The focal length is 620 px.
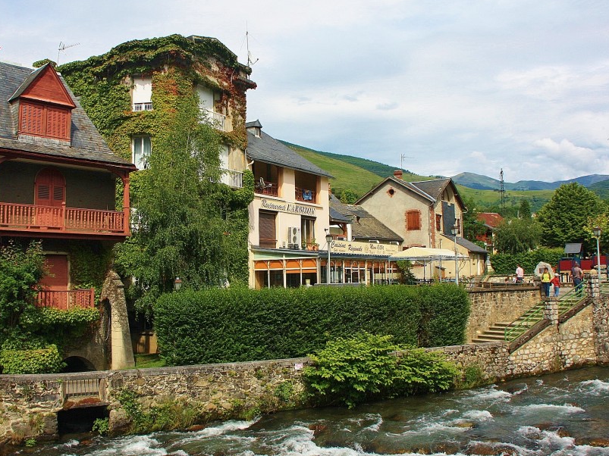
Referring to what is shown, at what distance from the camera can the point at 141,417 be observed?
17.2m

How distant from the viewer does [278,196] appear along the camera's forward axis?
3341cm

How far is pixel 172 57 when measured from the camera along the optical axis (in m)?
27.8

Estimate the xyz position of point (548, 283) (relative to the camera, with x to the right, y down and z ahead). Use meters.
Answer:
(12.46, 2.85, 32.33)

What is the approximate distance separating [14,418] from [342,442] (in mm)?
8603

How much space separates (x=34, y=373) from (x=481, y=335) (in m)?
19.4

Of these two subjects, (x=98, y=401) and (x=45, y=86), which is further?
(x=45, y=86)

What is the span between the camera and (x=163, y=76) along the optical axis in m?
27.8

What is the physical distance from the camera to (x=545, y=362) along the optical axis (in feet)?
89.4

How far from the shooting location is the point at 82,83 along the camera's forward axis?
29.2m

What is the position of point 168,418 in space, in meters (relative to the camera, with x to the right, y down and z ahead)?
(-3.89, 5.46, 17.55)

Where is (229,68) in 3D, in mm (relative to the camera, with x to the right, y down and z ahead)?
(-3783, -8033, 30959)

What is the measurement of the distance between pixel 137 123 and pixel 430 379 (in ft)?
54.5

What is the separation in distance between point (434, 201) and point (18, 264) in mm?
37642

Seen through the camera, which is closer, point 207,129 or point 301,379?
point 301,379

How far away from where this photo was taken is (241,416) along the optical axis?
18.6m

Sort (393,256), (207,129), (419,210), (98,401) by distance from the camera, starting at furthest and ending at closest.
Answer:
(419,210)
(393,256)
(207,129)
(98,401)

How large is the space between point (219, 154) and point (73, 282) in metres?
8.98

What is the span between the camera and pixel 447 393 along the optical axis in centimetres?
2249

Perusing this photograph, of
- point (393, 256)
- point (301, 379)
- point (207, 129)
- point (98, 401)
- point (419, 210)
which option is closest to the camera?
point (98, 401)

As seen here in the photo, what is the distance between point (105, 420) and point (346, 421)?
6.94 metres

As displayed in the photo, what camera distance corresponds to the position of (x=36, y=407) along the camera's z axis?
1611 cm
